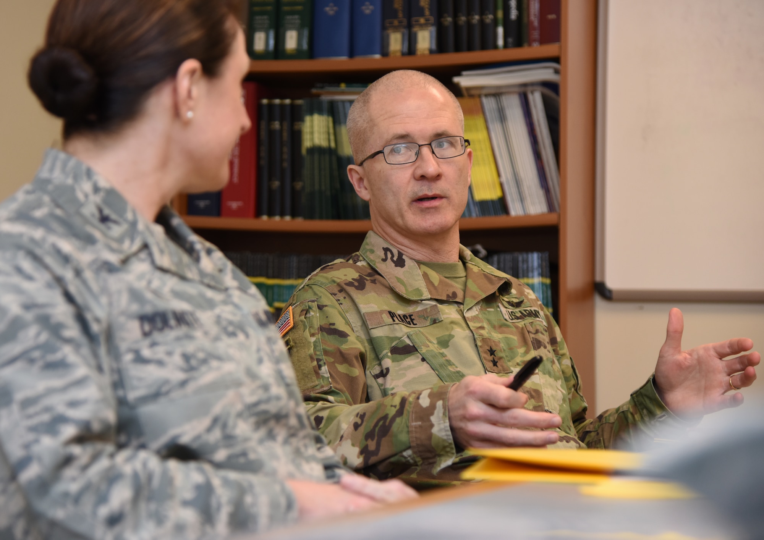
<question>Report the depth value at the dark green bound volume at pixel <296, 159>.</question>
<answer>261 centimeters</answer>
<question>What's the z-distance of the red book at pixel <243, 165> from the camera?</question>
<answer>261 centimeters</answer>
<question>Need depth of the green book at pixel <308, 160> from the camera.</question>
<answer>259 centimeters</answer>
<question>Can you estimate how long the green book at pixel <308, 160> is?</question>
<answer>28 centimeters</answer>
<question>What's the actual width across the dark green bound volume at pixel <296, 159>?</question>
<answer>2 centimeters</answer>
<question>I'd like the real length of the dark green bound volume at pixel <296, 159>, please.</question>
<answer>28 centimeters</answer>
